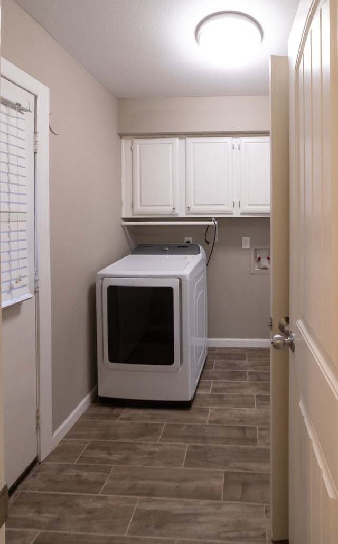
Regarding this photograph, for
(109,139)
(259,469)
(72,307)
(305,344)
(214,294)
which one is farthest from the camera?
(214,294)

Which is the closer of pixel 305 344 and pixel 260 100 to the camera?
pixel 305 344

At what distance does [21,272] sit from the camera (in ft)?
6.98

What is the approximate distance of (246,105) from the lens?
3875mm

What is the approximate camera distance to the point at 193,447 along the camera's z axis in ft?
8.46

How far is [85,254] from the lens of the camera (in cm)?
311

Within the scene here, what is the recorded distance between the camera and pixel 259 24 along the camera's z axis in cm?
252

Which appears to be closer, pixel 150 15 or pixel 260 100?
pixel 150 15

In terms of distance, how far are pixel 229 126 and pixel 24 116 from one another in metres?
2.13

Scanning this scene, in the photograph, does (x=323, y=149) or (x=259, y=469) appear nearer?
(x=323, y=149)

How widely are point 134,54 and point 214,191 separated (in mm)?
1439

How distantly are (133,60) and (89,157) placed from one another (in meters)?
0.68

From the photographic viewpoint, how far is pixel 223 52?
2.71 metres

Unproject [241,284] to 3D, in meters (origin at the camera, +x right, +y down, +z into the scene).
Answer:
(0.68, 0.12, 4.43)

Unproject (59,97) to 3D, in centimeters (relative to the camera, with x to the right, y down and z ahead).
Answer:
(-62, -98, 266)

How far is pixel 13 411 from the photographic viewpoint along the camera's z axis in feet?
7.04

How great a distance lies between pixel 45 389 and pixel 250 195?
240 cm

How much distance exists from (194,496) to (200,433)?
0.63 m

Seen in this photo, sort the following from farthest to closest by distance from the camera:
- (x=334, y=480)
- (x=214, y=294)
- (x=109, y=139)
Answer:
(x=214, y=294) > (x=109, y=139) > (x=334, y=480)

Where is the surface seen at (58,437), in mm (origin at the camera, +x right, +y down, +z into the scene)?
(-621, 927, 2650)

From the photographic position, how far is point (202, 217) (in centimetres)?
427

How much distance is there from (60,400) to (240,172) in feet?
7.82

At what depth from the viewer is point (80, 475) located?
7.57 feet
